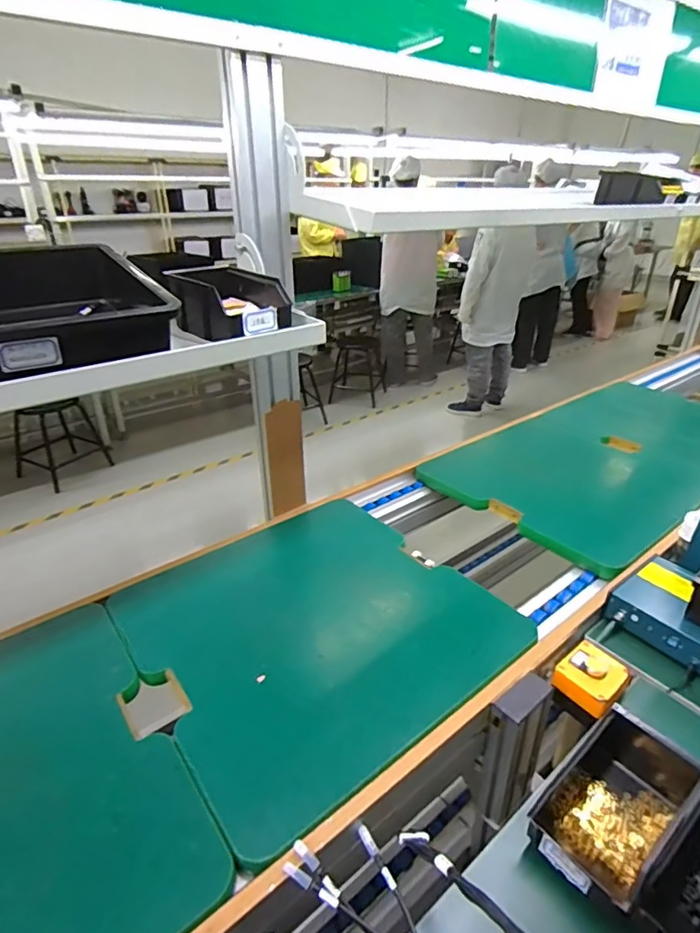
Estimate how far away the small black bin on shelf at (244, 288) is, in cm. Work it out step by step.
Opposite edges: (178, 320), (292, 304)
True span ≈ 16.2 cm
Span in pixels = √((292 − 178)² + (320 − 304)²) = 115 px
Focal length ≈ 510 px
Distance = focal length × true span / span in pixels = 510 × 16.2 / 115 = 71.8 cm
